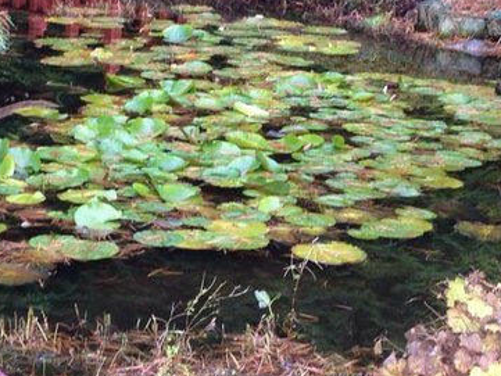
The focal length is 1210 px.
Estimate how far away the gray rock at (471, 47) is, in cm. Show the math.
Edges: (448, 45), (494, 50)
True size ≈ 34.9 cm
Size in the image = sqrt((494 - 448)^2 + (50 - 45)^2) = 46 px
Distance = focal length * true size / size in the image = 1210 * 34.9 / 46 = 918.0 cm
